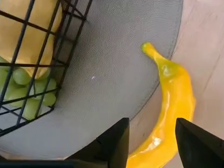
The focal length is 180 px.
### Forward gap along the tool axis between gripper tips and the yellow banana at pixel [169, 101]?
Roughly 5.5 centimeters.

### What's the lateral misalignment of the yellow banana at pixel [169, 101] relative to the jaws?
2.1 centimeters right.

